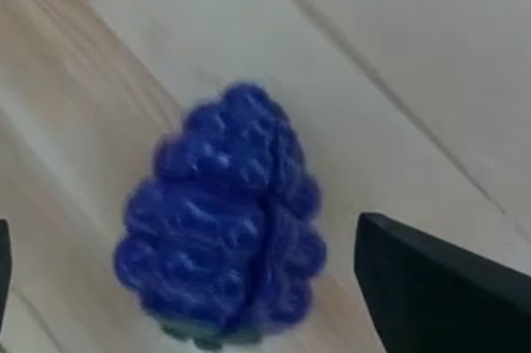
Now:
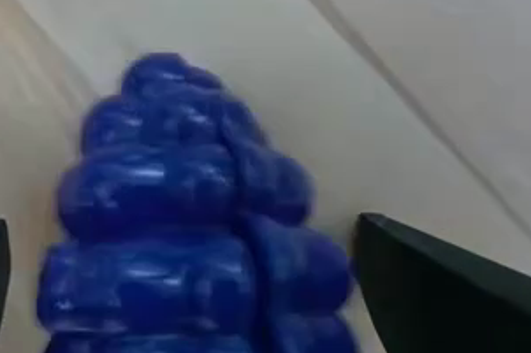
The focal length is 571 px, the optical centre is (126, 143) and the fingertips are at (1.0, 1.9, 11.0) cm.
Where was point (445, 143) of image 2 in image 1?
[434, 142]
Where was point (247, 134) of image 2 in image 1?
[289, 153]
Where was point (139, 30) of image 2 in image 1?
[209, 60]
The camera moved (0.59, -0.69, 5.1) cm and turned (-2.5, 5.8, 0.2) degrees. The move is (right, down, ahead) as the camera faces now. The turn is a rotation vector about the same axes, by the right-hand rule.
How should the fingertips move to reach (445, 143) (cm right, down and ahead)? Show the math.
Match in image 1: (434, 142)
Lens distortion: small
With the camera's turn undone = (434, 142) rotated by (2.5, -5.8, -0.2) degrees = (363, 117)
Shift in x = 363 − 445 = -82 px
Pixels from centre = 363 − 126 = 237 px
Depth = (focal length × move right − pixels from centre × move ahead) ÷ shift = (571 × 0.59 − 237 × 5.1) ÷ (-82) = (336.89 − 1208.7) ÷ (-82) = -871.81 ÷ (-82) = 10.6 cm
Right of the camera = (x − centre x) × depth ÷ focal length = (445 − 126) × 10.6 ÷ 571 = 5.9 cm
Down from the camera = (y − centre y) × depth ÷ focal length = (143 − 143) × 10.6 ÷ 571 = 0.0 cm
From the fingertips = (right, down, depth) − fingertips = (5.9, 0.0, 10.6) − (1.0, 1.9, 11.0) = (4.9, -1.9, -0.4) cm
Between the fingers? no
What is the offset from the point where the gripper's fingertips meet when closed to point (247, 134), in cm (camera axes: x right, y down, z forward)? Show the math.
Match in image 1: (289, 153)
Lens distortion: small
With the camera's turn undone = (289, 153) rotated by (2.5, -5.8, -0.2) degrees = (228, 128)
Shift in x = 228 − 247 = -19 px
Pixels from centre = 228 − 126 = 102 px
Depth = (focal length × move right − pixels from centre × move ahead) ÷ shift = (571 × 0.59 − 102 × 5.1) ÷ (-19) = (336.89 − 520.2) ÷ (-19) = -183.31 ÷ (-19) = 9.6 cm
Right of the camera = (x − centre x) × depth ÷ focal length = (247 − 126) × 9.6 ÷ 571 = 2.0 cm
Down from the camera = (y − centre y) × depth ÷ focal length = (134 − 143) × 9.6 ÷ 571 = -0.2 cm
From the fingertips = (right, down, depth) − fingertips = (2.0, -0.2, 9.6) − (1.0, 1.9, 11.0) = (1.0, -2.1, -1.4) cm
Between the fingers? no
